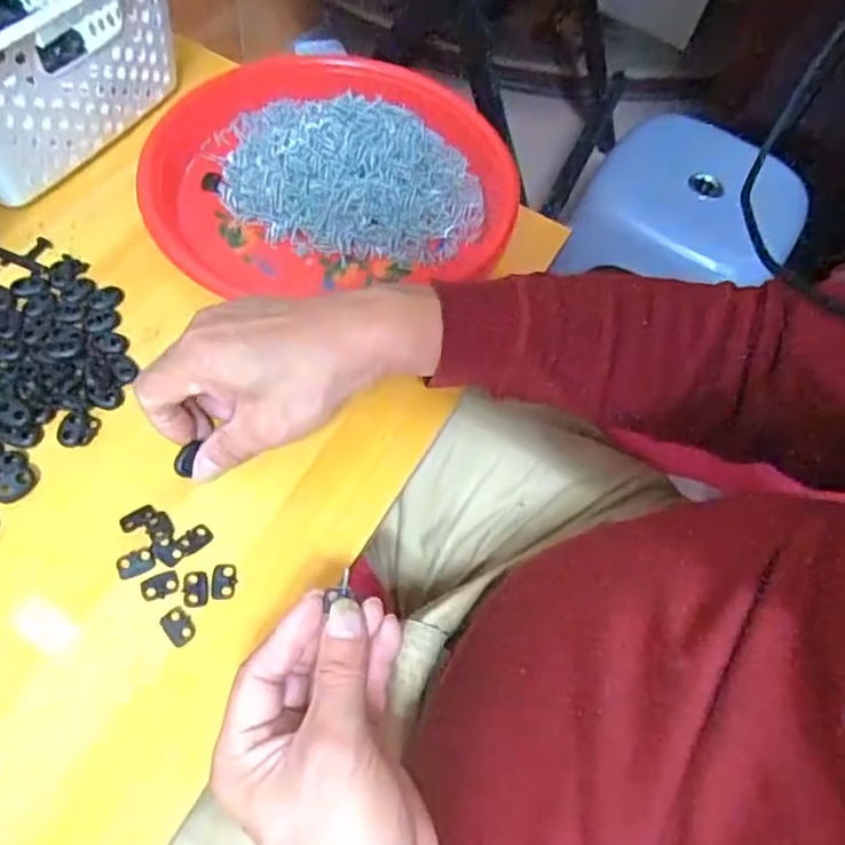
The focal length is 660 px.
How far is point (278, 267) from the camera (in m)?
0.454
